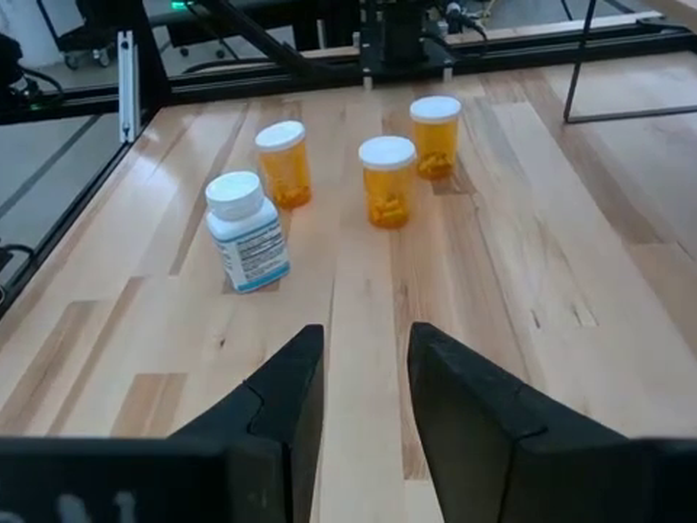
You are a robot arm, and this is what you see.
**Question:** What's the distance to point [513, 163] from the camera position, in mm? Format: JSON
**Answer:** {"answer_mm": 472}

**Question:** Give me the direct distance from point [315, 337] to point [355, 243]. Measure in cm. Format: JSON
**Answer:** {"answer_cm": 30.4}

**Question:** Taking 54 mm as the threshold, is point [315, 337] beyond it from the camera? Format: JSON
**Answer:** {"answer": true}

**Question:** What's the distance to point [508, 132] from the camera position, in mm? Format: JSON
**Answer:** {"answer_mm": 519}

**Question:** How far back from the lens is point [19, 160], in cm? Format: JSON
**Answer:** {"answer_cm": 268.9}

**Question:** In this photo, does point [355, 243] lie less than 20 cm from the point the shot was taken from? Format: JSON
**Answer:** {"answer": false}

